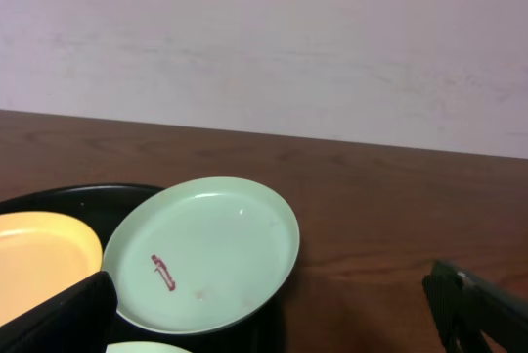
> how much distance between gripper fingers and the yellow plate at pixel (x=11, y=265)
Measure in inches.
12.9 in.
